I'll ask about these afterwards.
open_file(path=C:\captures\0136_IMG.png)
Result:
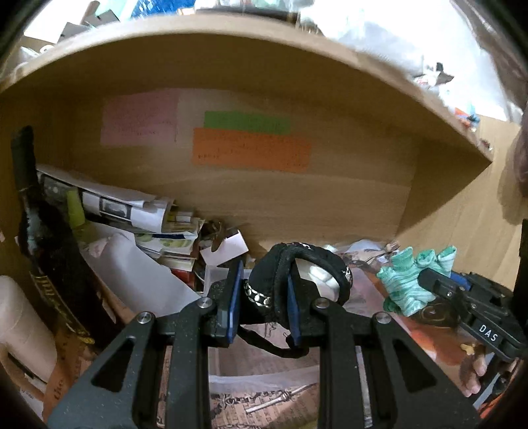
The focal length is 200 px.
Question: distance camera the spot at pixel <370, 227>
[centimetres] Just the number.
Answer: 46.1

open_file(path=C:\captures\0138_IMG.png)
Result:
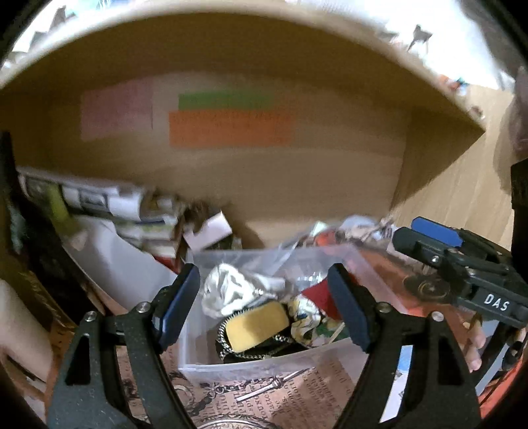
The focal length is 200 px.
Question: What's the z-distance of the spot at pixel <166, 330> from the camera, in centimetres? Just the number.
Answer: 6.5

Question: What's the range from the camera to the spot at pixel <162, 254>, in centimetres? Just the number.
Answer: 25.9

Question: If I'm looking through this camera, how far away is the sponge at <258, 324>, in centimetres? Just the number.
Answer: 17.9

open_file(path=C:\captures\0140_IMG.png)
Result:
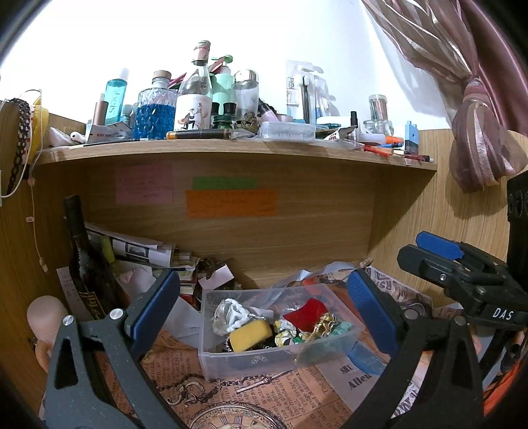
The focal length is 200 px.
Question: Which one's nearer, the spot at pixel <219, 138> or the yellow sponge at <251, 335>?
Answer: spot at pixel <219, 138>

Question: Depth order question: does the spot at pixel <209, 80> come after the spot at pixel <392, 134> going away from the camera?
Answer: no

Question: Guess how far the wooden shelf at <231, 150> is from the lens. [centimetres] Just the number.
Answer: 22.4

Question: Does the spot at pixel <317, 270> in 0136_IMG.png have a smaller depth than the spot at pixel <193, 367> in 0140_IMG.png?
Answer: yes

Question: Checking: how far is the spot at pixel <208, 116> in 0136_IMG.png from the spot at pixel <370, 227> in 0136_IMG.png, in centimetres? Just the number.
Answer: 44.0

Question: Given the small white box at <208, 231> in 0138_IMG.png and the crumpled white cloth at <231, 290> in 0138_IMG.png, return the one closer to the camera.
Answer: crumpled white cloth

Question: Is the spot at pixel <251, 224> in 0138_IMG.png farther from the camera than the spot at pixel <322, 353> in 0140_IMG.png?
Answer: yes

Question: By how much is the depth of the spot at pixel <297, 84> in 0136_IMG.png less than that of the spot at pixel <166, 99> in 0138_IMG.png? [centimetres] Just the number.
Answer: 5.3

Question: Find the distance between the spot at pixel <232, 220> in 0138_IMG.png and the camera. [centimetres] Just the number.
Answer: 38.9

